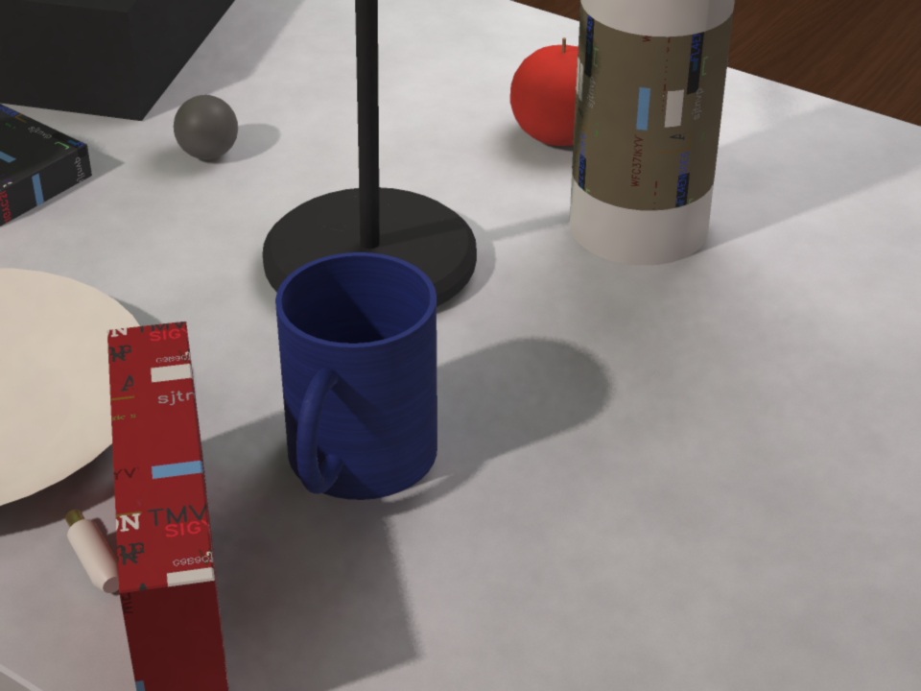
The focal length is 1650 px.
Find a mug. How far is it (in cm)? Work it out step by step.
Pixel: (359, 382)
Edge pixels: (355, 252), (358, 499)
Apparent span = √((358 − 355)² + (499 − 252)²) = 247 px
True span ≈ 12.6 cm
Depth = focal length × true span ÷ apparent span = 1650 × 12.6 ÷ 247 = 84.2 cm
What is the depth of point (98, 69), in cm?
113.2
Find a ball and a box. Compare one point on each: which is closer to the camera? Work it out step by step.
Ball: at (205, 127), depth ≈ 108.1 cm
Box: at (163, 513), depth ≈ 70.7 cm
Compare the depths: 70.7 < 108.1
Closer: box
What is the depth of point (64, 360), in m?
0.929
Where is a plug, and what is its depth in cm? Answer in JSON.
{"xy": [93, 551], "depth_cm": 79.7}
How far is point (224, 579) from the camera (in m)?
0.803
